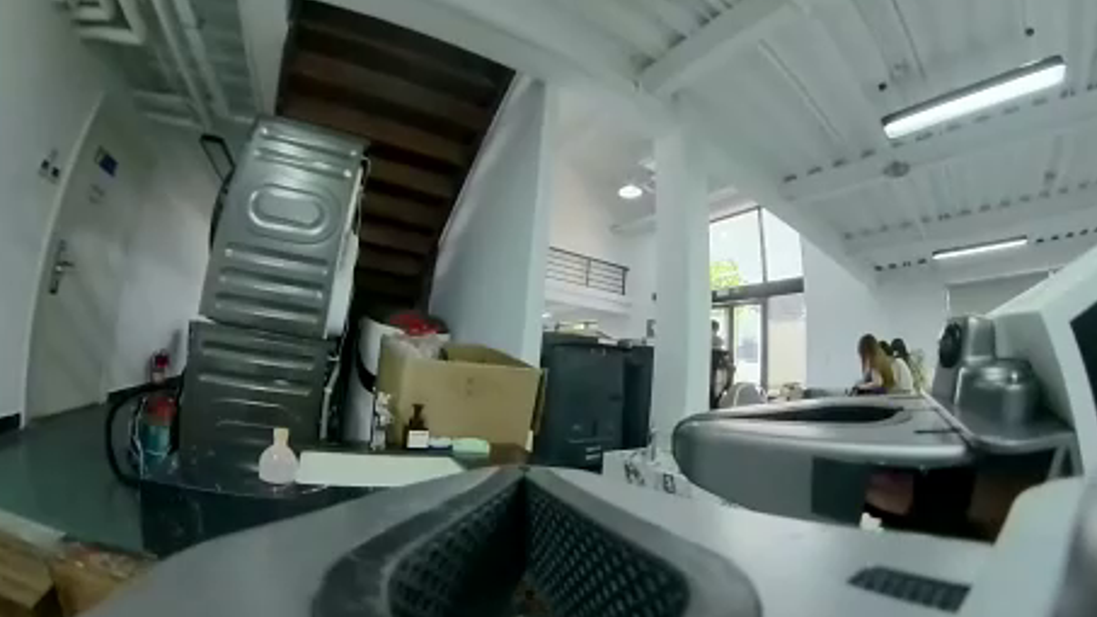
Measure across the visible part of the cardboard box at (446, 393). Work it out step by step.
Physical span: about 53.4 cm
Edge pixels: (388, 393), (538, 393)
Apparent span = 538 - 388 = 150 px
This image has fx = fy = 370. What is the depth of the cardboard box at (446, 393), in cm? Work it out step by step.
Depth = focal length * physical span / apparent span = 370 * 53.4 / 150 = 131.7 cm
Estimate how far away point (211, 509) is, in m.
0.455
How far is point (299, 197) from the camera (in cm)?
125.1
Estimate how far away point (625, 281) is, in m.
5.429
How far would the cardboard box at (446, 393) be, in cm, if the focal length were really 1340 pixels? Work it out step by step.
Depth = focal length * physical span / apparent span = 1340 * 53.4 / 150 = 477.0 cm
